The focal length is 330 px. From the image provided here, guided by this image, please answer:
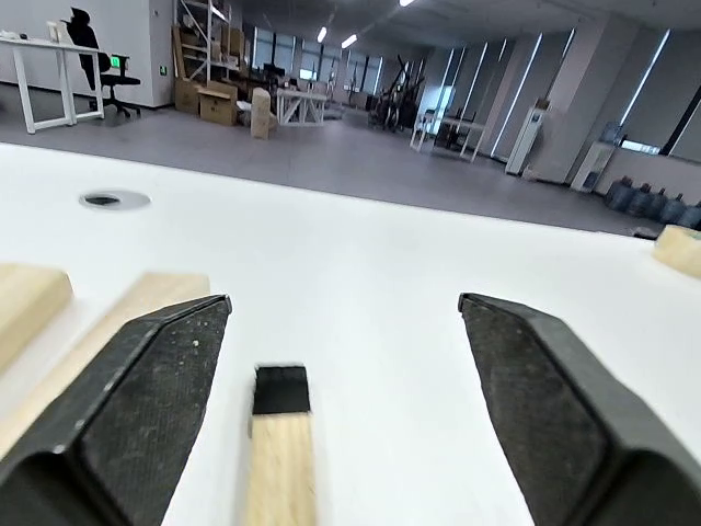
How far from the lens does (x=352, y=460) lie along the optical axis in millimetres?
146

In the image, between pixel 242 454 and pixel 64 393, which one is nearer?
pixel 64 393

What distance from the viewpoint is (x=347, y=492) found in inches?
5.26

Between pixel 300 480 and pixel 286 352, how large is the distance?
0.255 feet

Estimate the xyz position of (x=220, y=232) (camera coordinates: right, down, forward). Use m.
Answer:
(-0.116, -0.046, 0.304)

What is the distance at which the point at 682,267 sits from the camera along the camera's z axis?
0.479 meters

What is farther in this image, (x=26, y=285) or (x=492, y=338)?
(x=26, y=285)

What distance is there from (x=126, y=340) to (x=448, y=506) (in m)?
0.137

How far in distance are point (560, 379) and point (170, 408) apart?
2.94 inches

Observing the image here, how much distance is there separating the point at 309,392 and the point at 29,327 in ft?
0.452

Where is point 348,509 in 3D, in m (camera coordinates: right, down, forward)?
(0.001, 0.087, 0.128)

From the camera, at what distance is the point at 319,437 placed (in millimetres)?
152

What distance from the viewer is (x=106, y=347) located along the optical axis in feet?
0.208

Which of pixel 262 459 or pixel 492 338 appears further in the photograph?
pixel 262 459

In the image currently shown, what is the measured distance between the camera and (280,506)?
0.383 feet

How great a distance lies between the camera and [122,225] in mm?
282

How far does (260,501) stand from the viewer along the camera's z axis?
117 mm

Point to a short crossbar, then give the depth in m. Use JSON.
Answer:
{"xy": [278, 461], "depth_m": 0.130}
